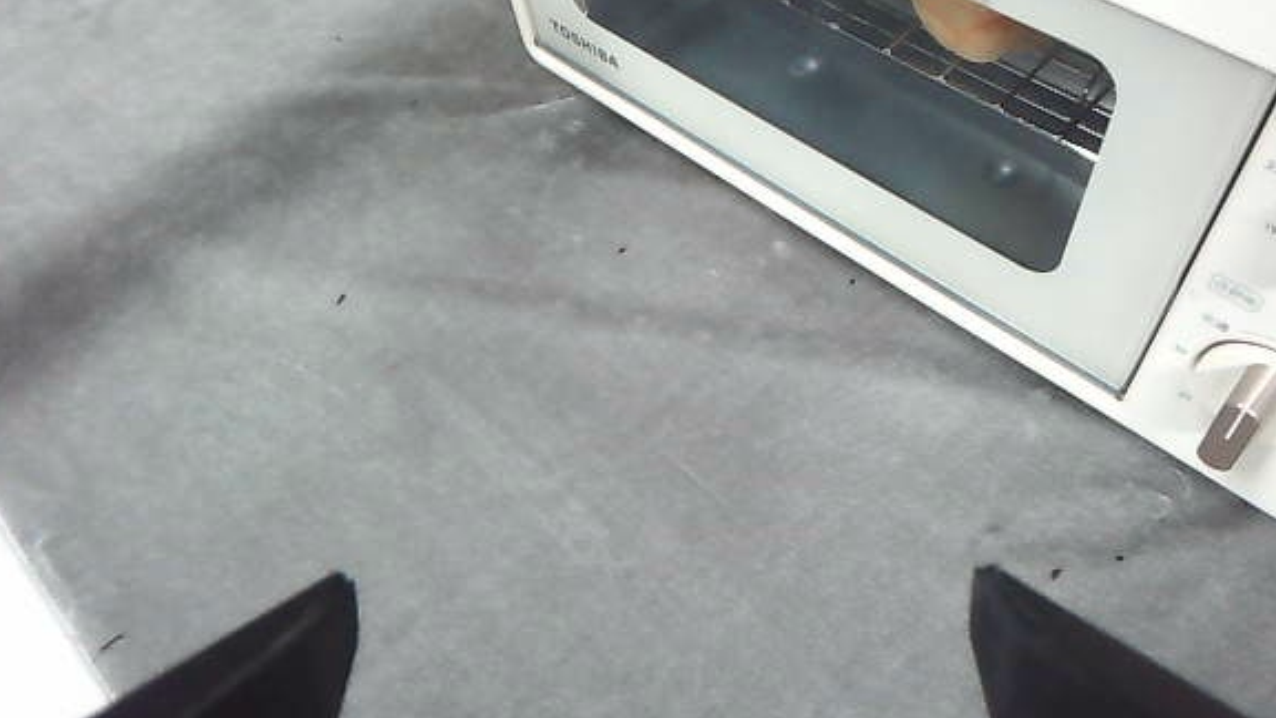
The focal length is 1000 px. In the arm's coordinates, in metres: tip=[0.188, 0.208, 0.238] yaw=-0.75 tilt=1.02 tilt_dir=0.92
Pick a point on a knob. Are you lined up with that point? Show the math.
Knob: at (1261, 397)
Where the gripper would land, going straight down: below the image
Error right in the image ~ 0.140 m
Error up in the image ~ 0.100 m
Image right, in the arm's axes = (cos(yaw), sin(yaw)) = (cos(-0.75), sin(-0.75)) = (0.732, -0.682)
Image up, in the arm's axes = (-sin(yaw), cos(yaw)) = (0.682, 0.732)
Move = error right * image right + error up * image up = 0.140 * (0.732, -0.682) + 0.100 * (0.682, 0.732) = (0.171, -0.022) m
New position = tip + move = (0.188, 0.208) + (0.171, -0.022) = (0.359, 0.186) m
Length of the move = sqrt(0.171**2 + (-0.022)**2) = 0.172 m
Lined up (within 0.02 m)? 0.172 >= 0.02, so no
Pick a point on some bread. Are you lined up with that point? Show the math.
Bread: at (962, 23)
Where the gripper would land, going straight down: below the image
Error right in the image ~ 0.077 m
Error up in the image ~ 0.206 m
Image right, in the arm's axes = (cos(yaw), sin(yaw)) = (cos(-0.75), sin(-0.75)) = (0.732, -0.682)
Image up, in the arm's axes = (-sin(yaw), cos(yaw)) = (0.682, 0.732)
Move = error right * image right + error up * image up = 0.077 * (0.732, -0.682) + 0.206 * (0.682, 0.732) = (0.197, 0.098) m
New position = tip + move = (0.188, 0.208) + (0.197, 0.098) = (0.385, 0.306) m
Length of the move = sqrt(0.197**2 + 0.098**2) = 0.220 m
Lined up (within 0.02 m)? 0.220 >= 0.02, so no
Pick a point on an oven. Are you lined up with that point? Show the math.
Oven: at (1066, 27)
Where the gripper would land, going straight down: below the image
Error right in the image ~ 0.092 m
Error up in the image ~ 0.162 m
Image right, in the arm's axes = (cos(yaw), sin(yaw)) = (cos(-0.75), sin(-0.75)) = (0.732, -0.682)
Image up, in the arm's axes = (-sin(yaw), cos(yaw)) = (0.682, 0.732)
Move = error right * image right + error up * image up = 0.092 * (0.732, -0.682) + 0.162 * (0.682, 0.732) = (0.178, 0.056) m
New position = tip + move = (0.188, 0.208) + (0.178, 0.056) = (0.366, 0.264) m
Length of the move = sqrt(0.178**2 + 0.056**2) = 0.187 m
Lined up (within 0.02 m)? 0.187 >= 0.02, so no
